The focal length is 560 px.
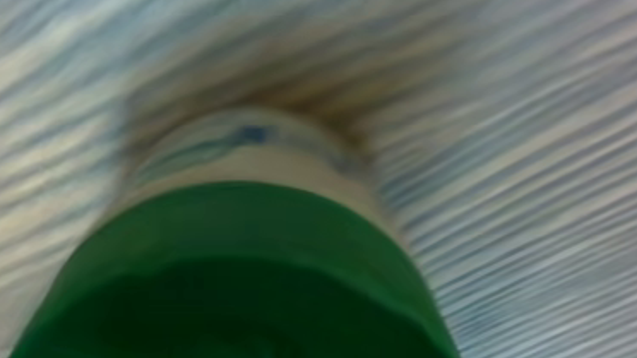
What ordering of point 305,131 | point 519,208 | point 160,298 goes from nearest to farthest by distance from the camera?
point 160,298 < point 305,131 < point 519,208

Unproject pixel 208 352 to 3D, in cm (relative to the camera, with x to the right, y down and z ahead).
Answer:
(-1.3, 2.0, 6.3)

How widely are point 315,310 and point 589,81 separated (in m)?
0.112

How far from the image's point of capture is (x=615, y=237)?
6.23 inches

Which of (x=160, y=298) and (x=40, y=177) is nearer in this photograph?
(x=160, y=298)

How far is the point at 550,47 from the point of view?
14.2 centimetres

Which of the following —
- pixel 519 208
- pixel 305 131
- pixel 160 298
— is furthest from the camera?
pixel 519 208

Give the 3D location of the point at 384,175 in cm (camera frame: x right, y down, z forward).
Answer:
(1.7, -0.1, 14.8)

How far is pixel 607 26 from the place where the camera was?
14.2cm

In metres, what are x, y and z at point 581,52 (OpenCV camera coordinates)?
(0.063, -0.030, 0.143)

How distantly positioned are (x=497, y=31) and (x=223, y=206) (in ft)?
0.312

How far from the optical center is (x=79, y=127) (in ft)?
0.455

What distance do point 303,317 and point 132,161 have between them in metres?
0.094

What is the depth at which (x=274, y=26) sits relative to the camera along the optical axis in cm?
13.6

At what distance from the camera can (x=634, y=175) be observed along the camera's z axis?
153 mm

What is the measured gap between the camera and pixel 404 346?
0.219ft

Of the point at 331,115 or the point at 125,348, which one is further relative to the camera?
the point at 331,115

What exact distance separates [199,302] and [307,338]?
0.044 ft

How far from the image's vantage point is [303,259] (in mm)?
64

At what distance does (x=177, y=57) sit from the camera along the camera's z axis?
13.6 centimetres

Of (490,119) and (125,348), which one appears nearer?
(125,348)

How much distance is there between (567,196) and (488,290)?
3.3 centimetres
